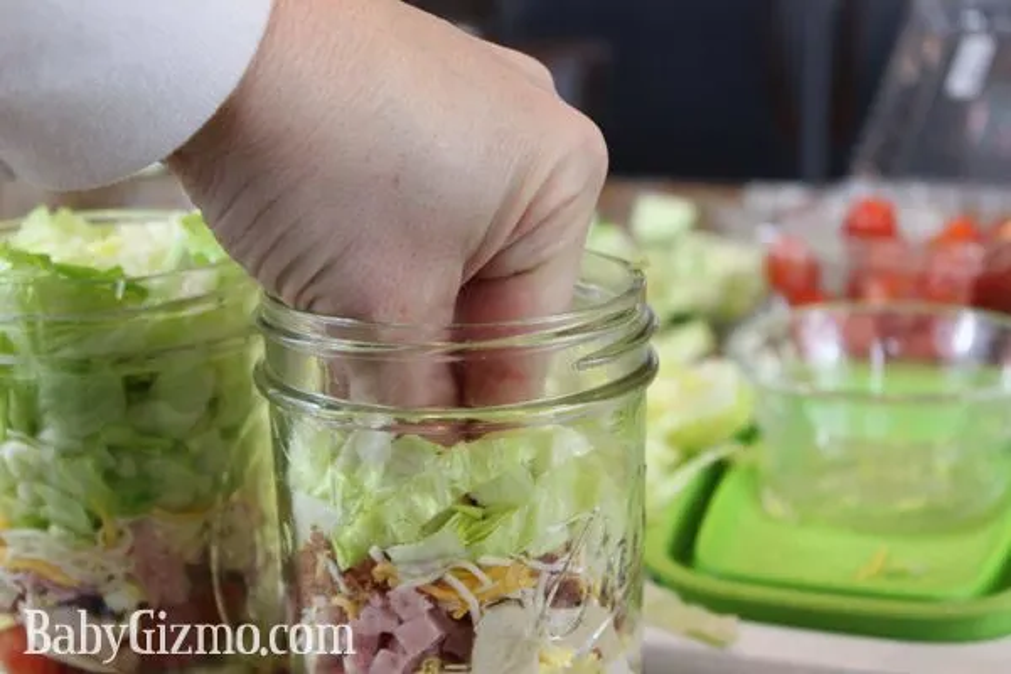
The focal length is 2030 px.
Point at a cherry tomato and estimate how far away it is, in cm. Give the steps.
Pixel: (792, 268)
Edges: (779, 238), (804, 297)
Apparent size = √((804 − 779)² + (297 − 238)²) = 64 px
Physical size ≈ 2.6 cm
Distance = focal length × physical size ÷ apparent size = 2030 × 2.6 ÷ 64 = 82.5 cm
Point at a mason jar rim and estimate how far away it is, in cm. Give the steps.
Pixel: (556, 332)
Edges: (256, 369), (654, 329)
Apparent size = √((654 − 256)² + (369 − 329)²) = 400 px
Physical size ≈ 8.0 cm
Distance = focal length × physical size ÷ apparent size = 2030 × 8.0 ÷ 400 = 40.6 cm
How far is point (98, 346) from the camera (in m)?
0.424
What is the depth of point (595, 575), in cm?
40.7
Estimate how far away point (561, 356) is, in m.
0.403
